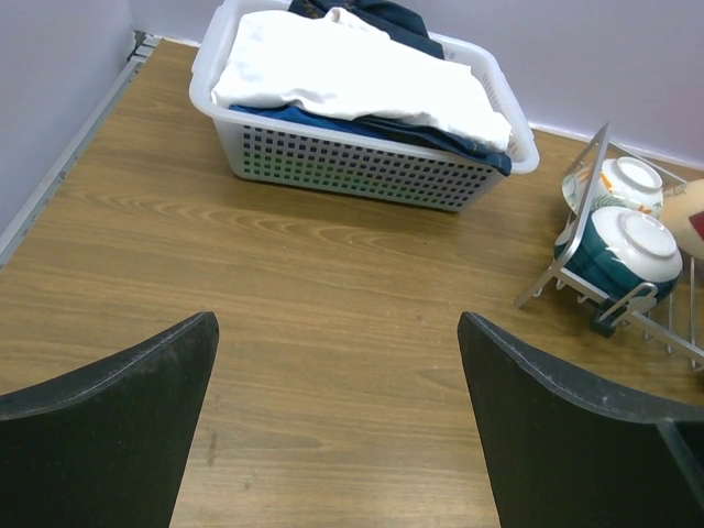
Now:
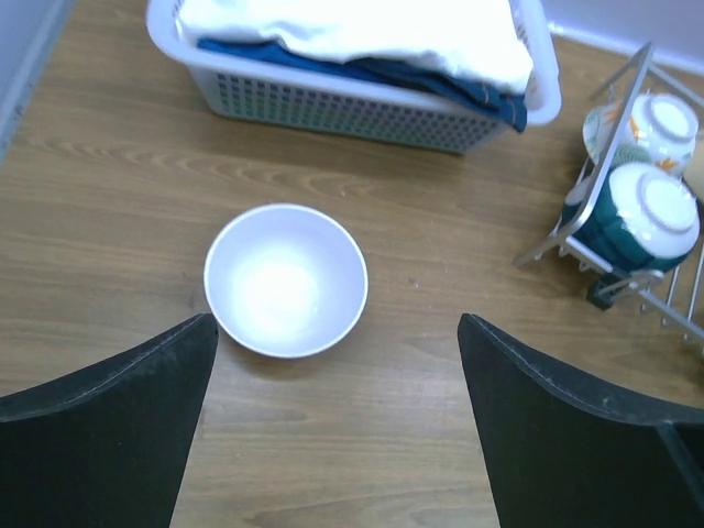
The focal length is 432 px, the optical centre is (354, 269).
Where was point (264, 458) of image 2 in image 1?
[277, 486]
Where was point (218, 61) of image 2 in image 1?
[245, 117]
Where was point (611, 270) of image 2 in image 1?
[607, 297]
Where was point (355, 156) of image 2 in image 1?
[361, 213]
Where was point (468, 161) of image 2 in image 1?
[463, 218]
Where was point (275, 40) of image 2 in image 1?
[294, 103]
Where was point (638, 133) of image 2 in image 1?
[611, 188]
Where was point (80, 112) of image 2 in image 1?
[118, 173]
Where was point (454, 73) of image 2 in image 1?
[446, 130]
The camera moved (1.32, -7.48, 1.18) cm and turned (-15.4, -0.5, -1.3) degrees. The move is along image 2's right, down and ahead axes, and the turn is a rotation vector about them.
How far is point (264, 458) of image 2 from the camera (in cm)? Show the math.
Same point in image 1: (277, 486)
Lens distortion: small
With the camera's turn undone = (277, 486) rotated by (15.4, 0.5, 1.3) degrees = (284, 353)
Parallax in y = 353 - 458 = -105 px
Pixels from centre = 353 - 269 = 84 px
Depth = (focal length * move down - pixels from centre * move ahead) / parallax = (432 * (-7.48) - 84 * 1.18) / (-105) = (-3231.36 - 99.12) / (-105) = -3330.48 / (-105) = 31.7 cm
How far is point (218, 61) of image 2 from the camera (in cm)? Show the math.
Same point in image 1: (245, 117)
Lens distortion: small
With the camera's turn undone = (245, 117) rotated by (15.4, 0.5, 1.3) degrees = (239, -33)
Parallax in y = -33 - 61 = -94 px
Pixels from centre = -33 - 269 = -302 px
Depth = (focal length * move down - pixels from centre * move ahead) / parallax = (432 * (-7.48) - (-302) * 1.18) / (-94) = (-3231.36 - (-356.36)) / (-94) = -2875 / (-94) = 30.6 cm
